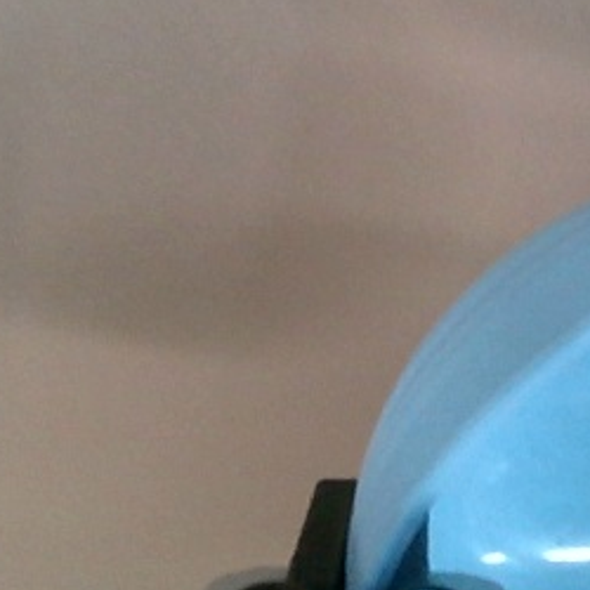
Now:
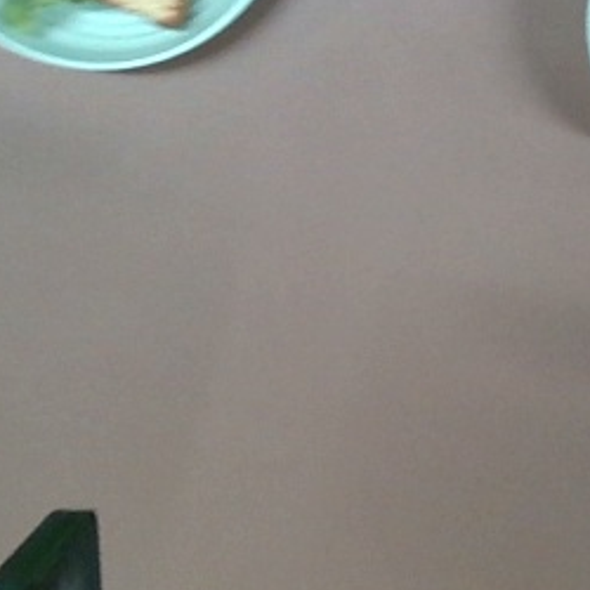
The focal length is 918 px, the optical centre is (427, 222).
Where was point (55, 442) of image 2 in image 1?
out of view
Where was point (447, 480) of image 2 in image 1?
hidden
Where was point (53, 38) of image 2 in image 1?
out of view
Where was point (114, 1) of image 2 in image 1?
out of view
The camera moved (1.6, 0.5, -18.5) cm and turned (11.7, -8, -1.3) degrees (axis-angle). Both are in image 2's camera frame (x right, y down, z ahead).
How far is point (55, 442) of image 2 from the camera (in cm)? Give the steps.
Match in image 1: out of view, so can't triangulate
Estimated depth: about 50.8 cm
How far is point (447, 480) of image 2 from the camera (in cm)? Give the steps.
Match in image 1: hidden, so can't triangulate
Estimated depth: about 50.7 cm
